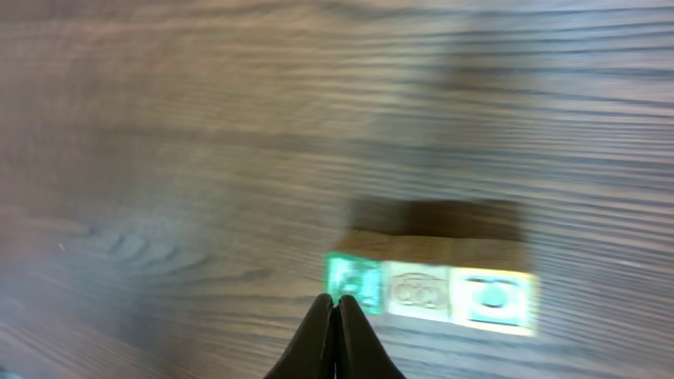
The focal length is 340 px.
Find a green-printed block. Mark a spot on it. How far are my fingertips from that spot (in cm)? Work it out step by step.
Where the fingertips would meet: pixel (333, 313), depth ≈ 9.5 cm
Green-printed block: pixel (354, 274), depth ≈ 16.3 cm
Ahead = object depth − fingertip depth = 16.3 − 9.5 = 6.8 cm
Right of the fingertips ≈ 1.0 cm
Down from the fingertips ≈ 0.6 cm
Total distance = √(ahead² + right² + down²) = √(6.8² + 1.0² + 0.6²) = 6.9 cm
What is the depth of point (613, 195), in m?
0.139
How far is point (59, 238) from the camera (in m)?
0.322
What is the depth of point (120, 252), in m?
0.288
